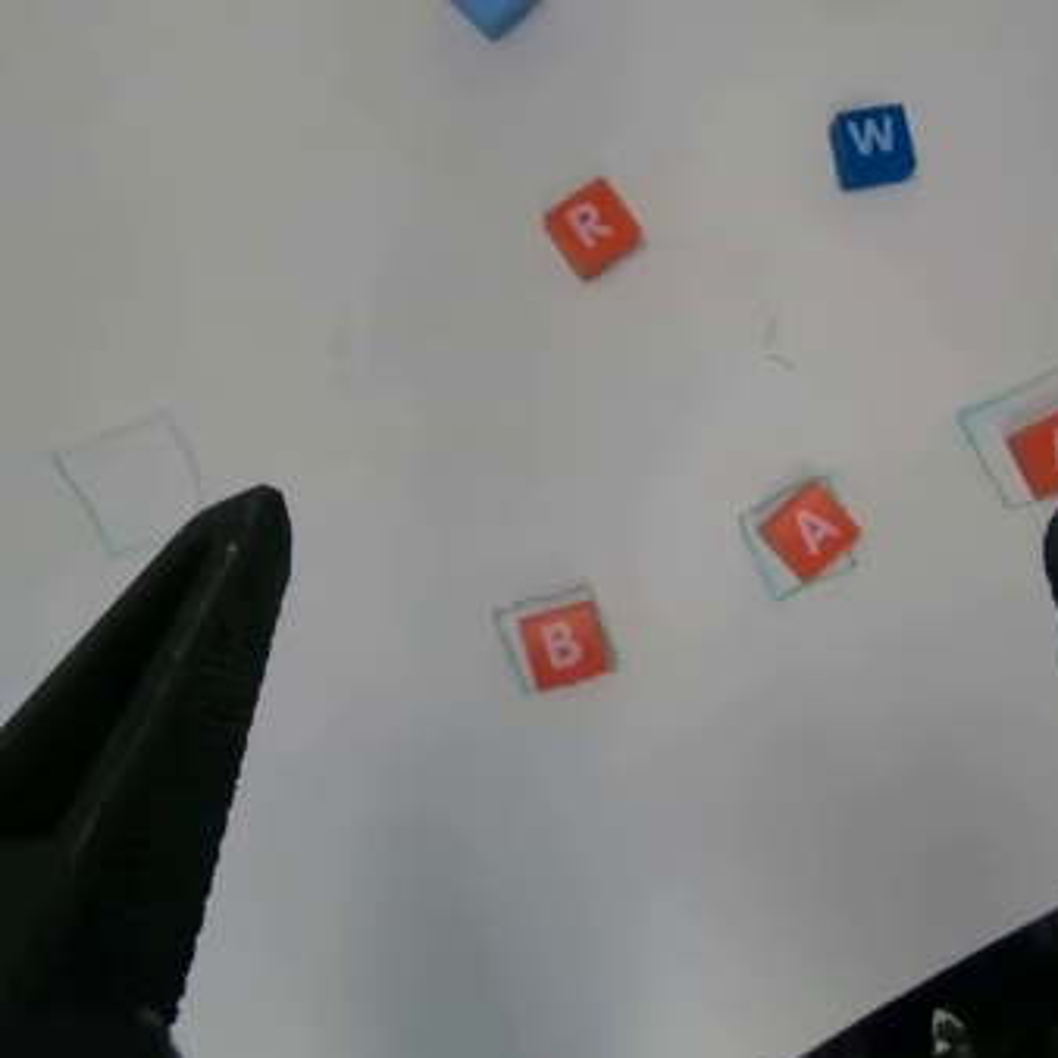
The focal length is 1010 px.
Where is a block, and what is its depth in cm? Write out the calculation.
Location: (590, 223)
Endpoints: (560, 251), (625, 207)
Size in the image = √((625 − 560)² + (251 − 207)²) = 78 px
Actual size ≈ 3.3 cm
Depth = focal length × actual size / size in the image = 1010 × 3.3 / 78 = 42.7 cm
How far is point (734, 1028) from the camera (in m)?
0.409
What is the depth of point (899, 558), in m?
0.432
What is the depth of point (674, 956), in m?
0.410
